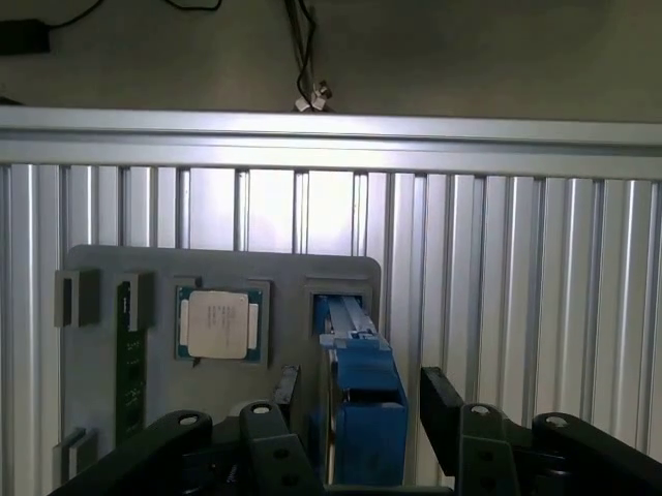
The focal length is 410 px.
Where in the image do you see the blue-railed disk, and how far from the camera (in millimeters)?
(362,404), 113 millimeters

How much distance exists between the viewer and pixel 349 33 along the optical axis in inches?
41.33

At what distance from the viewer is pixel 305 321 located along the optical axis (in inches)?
10.25

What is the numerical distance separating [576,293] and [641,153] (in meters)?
0.103

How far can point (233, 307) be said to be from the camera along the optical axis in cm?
25.1

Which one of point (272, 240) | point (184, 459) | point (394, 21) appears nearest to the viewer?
point (184, 459)

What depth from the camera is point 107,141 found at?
0.869ft

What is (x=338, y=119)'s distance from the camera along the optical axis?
0.265 metres

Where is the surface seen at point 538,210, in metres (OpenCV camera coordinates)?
(0.140, -0.028, 0.271)

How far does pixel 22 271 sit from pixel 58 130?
0.097 meters

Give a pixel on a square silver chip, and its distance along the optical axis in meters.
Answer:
(218, 323), 0.251 meters

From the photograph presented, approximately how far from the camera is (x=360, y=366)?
0.119 metres

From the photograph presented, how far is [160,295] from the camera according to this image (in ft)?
0.862

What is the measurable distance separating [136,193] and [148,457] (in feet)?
0.711

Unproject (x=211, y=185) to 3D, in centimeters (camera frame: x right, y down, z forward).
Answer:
(-7.8, -4.4, 26.8)

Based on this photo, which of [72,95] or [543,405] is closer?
[543,405]

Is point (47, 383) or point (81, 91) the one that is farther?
point (81, 91)

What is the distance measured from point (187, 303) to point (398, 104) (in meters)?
0.943

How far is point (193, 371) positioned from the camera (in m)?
0.267
